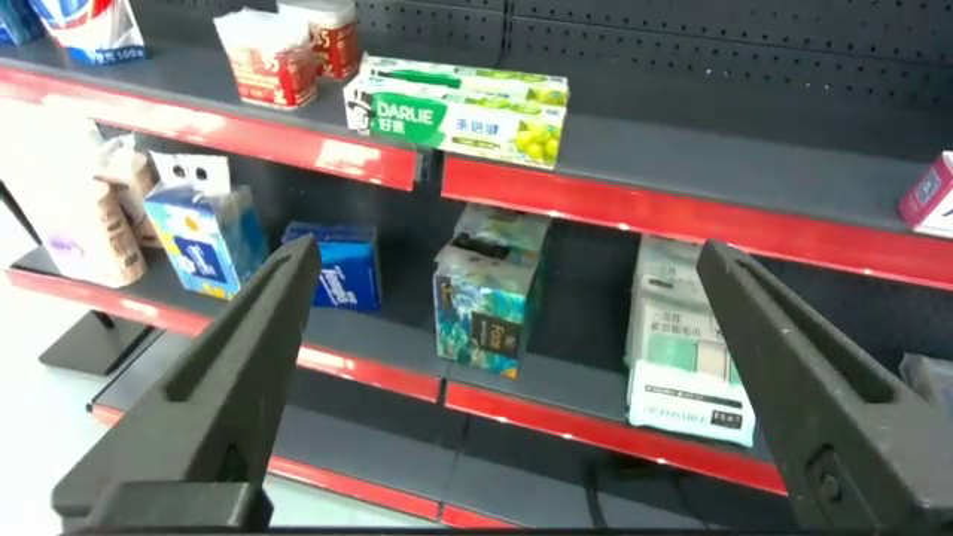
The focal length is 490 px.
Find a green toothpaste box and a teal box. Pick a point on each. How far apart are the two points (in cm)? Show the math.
Green toothpaste box: at (511, 84), depth ≈ 51.1 cm
Teal box: at (206, 225), depth ≈ 75.7 cm
Offset in the image plane ≈ 47.2 cm
Depth offset = 75.7 − 51.1 = 24.6 cm
Straight-line distance = √(offset in the image plane² + depth offset²) = √(47.2² + 24.6²) = 53.2 cm
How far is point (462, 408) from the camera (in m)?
0.771
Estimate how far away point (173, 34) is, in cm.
70.2
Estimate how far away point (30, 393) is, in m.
1.417
